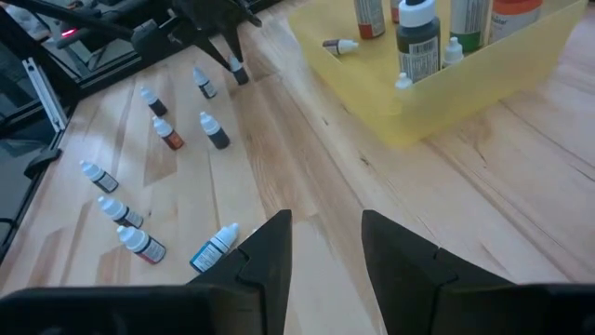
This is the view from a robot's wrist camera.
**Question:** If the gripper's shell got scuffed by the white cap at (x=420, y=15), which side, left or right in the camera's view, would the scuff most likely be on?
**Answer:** Right

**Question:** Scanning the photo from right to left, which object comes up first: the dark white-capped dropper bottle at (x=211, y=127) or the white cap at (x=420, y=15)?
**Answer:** The white cap

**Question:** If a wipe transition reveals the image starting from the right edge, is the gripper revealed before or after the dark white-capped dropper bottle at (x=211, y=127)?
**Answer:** Before

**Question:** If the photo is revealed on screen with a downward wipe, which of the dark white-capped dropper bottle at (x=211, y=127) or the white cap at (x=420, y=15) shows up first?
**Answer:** The white cap

